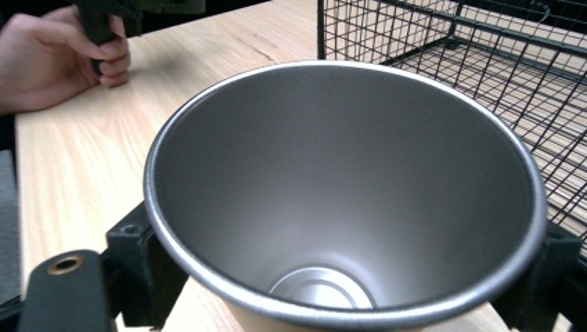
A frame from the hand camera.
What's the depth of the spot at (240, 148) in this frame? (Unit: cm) Around 8.6 cm.
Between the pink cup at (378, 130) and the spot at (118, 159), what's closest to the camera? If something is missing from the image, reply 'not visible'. not visible
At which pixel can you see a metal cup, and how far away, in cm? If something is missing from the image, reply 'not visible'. (346, 194), 10.5 cm
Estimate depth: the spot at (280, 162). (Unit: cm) Around 9.6 cm.
